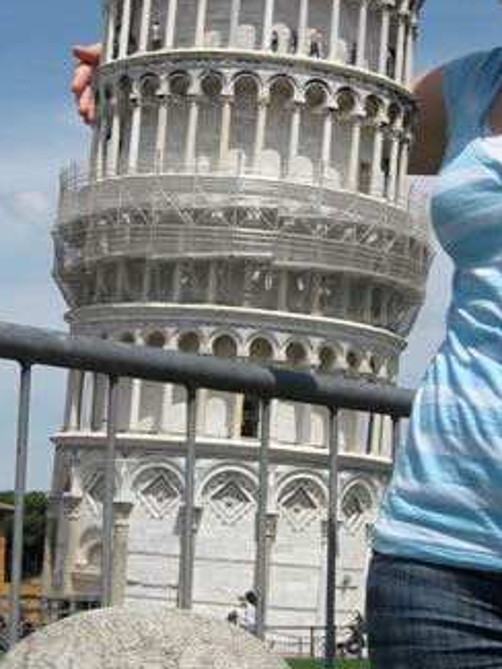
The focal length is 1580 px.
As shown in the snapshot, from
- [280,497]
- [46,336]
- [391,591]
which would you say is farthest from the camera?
[280,497]

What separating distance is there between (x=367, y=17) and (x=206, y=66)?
5886 mm

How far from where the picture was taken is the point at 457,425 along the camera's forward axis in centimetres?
216

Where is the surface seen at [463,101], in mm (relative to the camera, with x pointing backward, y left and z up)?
(-2466, -330, 361)

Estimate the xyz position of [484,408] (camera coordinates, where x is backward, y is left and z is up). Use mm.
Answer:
(-2137, -311, -98)

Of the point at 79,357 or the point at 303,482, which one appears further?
the point at 303,482

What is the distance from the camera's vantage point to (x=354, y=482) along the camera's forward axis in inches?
1852

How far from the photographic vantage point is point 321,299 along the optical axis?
165ft

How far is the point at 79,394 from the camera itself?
50.4m

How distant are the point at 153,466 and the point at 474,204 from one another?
44.2 metres

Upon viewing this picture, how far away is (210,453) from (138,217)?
8.54m

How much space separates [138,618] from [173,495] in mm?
42353

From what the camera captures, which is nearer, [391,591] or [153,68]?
[391,591]

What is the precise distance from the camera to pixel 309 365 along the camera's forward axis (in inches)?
1917

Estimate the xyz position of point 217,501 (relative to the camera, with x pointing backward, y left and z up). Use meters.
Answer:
(-45.72, 0.99, -4.79)

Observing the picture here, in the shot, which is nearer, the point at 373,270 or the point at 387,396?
the point at 387,396

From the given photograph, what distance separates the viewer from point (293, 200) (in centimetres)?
4928

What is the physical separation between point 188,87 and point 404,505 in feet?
159

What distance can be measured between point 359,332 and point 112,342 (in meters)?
47.5

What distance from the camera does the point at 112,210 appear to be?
165 feet

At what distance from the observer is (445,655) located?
83.8 inches

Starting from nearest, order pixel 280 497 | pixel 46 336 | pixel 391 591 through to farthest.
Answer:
1. pixel 391 591
2. pixel 46 336
3. pixel 280 497

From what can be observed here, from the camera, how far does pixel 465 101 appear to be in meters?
2.46
